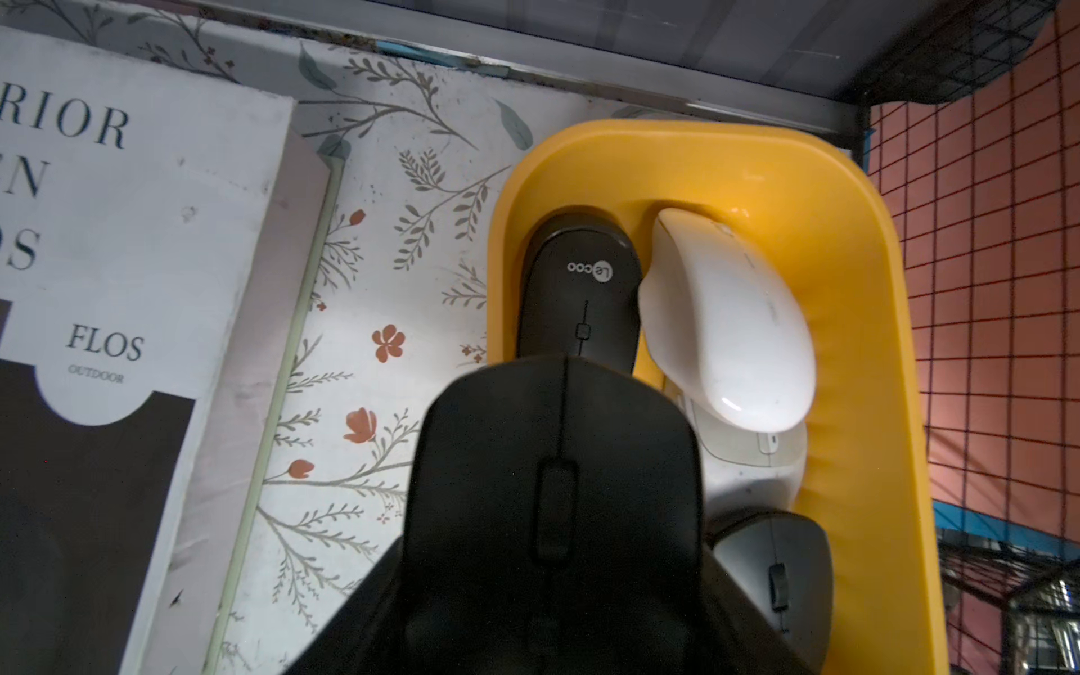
What's the actual width across the white mouse at (725,329)? -> 62 mm wide.
How far does the white mouse at (725,329) lie from the point of view of this shot? -> Estimated at 145 mm.
